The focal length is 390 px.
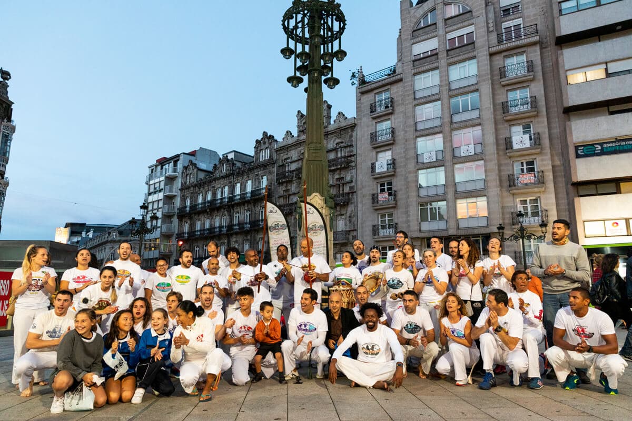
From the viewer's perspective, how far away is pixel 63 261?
15992 mm

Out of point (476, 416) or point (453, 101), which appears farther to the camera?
point (453, 101)

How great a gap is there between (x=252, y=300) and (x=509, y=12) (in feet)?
98.9

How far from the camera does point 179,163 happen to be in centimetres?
5416

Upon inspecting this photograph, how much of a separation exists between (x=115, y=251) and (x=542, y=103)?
68.1 meters

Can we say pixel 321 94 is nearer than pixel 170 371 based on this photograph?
No

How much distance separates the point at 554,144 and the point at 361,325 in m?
24.2

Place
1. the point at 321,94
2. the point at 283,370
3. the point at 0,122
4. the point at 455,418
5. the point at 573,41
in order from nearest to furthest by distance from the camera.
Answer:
the point at 455,418
the point at 283,370
the point at 321,94
the point at 573,41
the point at 0,122

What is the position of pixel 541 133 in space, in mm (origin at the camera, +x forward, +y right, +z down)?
(24859, 14379, -4883)

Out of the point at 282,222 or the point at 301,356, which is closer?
the point at 301,356

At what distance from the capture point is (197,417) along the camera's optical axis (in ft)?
14.4

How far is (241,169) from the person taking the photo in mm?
43844

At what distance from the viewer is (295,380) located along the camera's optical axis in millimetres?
6129

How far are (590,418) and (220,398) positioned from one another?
4353 millimetres

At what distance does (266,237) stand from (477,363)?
31.7m

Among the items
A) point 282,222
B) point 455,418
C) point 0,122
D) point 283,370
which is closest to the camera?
point 455,418

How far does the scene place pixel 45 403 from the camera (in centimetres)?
496

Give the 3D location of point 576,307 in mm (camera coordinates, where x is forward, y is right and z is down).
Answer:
(5586, 3736, 1384)

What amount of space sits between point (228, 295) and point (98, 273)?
90.0 inches

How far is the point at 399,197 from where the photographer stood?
2930cm

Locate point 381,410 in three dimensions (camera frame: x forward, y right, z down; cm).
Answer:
(455, 76, 234)

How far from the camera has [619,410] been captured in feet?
14.9

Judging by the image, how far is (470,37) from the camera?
28125 millimetres
